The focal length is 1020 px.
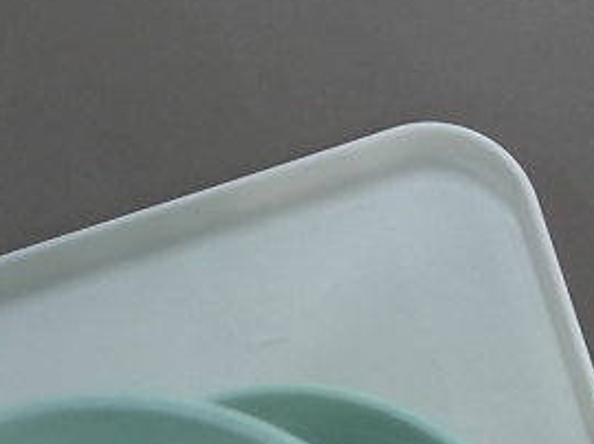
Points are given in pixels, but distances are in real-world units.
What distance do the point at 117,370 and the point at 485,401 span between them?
0.375ft

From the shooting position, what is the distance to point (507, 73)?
31.6 cm

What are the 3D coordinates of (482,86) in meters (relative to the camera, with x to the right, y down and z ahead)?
(0.058, -0.043, 0.317)

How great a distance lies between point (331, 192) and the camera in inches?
12.56

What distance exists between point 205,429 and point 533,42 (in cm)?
16.8

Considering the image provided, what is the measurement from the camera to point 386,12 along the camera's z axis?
33.1 centimetres

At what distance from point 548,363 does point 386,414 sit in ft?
0.164

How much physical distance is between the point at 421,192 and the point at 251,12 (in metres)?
0.085

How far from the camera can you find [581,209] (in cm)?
29.9

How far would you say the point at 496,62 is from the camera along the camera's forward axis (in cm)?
31.8

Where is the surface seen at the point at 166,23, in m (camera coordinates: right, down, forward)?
(-0.042, -0.066, 0.350)

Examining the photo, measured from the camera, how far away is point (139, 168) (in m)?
0.340

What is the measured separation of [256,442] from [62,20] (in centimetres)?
19.4

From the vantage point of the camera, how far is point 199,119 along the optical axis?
33.8 cm

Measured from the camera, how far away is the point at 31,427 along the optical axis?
215 mm

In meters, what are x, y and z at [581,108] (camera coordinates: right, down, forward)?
(0.087, -0.035, 0.307)

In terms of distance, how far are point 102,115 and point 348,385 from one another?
123 millimetres

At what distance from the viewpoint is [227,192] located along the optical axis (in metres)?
0.324
